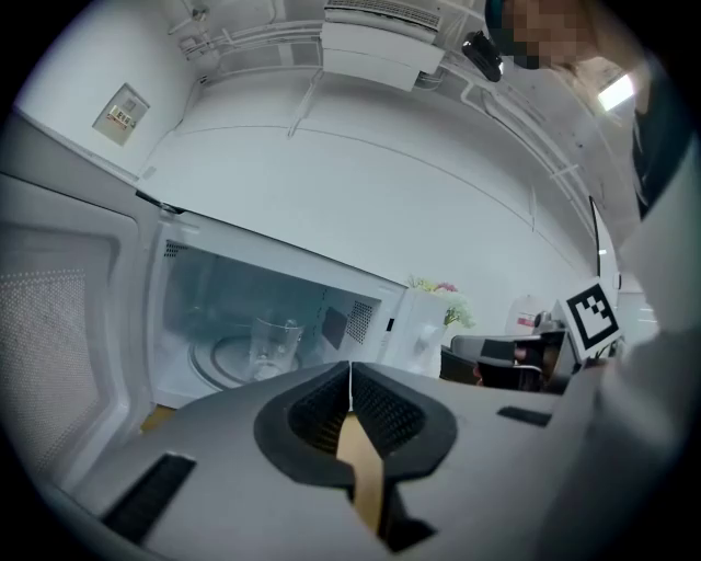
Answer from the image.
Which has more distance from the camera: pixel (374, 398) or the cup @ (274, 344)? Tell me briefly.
The cup @ (274, 344), I'd say.
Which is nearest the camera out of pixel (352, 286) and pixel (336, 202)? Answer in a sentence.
Pixel (352, 286) sits closer.
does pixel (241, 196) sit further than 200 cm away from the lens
Nope
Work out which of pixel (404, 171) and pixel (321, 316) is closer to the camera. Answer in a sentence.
Pixel (321, 316) is in front.
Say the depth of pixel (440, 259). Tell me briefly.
Maybe 113.7 cm.
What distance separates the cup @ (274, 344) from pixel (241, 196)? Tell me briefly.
131.3 cm or so.
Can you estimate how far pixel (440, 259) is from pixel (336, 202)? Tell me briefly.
Roughly 86.5 cm in a straight line.
